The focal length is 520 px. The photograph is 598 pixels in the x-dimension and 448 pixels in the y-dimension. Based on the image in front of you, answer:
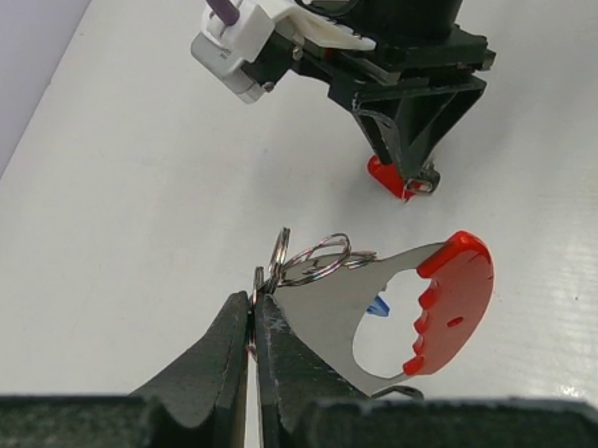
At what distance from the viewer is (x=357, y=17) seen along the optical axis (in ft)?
0.883

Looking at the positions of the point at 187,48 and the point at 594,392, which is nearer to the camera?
the point at 594,392

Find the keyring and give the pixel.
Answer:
(314, 257)

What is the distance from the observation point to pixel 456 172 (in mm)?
370

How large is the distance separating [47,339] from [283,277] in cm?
40.6

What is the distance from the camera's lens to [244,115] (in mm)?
487

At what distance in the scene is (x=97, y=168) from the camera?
553 millimetres

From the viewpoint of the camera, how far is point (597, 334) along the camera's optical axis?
11.52 inches

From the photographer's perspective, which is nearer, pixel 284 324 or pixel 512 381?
pixel 284 324

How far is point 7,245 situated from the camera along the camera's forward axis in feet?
1.865

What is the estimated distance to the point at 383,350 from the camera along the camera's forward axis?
338 millimetres

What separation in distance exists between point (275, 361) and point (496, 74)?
354 millimetres

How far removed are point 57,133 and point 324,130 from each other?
366mm

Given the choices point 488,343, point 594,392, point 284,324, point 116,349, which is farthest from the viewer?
point 116,349

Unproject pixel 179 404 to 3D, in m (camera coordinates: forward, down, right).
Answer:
(0.070, 0.025, -0.016)

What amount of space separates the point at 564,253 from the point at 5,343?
1.639 ft

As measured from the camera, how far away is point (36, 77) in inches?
26.30

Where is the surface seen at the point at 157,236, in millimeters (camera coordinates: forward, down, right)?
(470, 12, -130)
